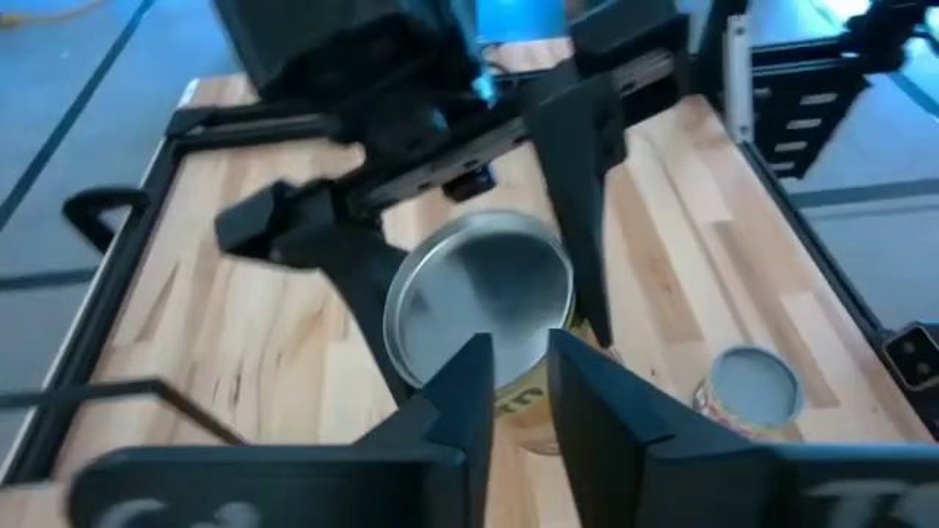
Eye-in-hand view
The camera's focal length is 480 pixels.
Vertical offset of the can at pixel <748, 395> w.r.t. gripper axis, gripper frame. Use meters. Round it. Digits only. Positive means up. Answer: -0.15
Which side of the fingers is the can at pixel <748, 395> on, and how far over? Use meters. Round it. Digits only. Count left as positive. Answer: -0.19
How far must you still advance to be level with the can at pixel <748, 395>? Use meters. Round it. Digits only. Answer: 0.20
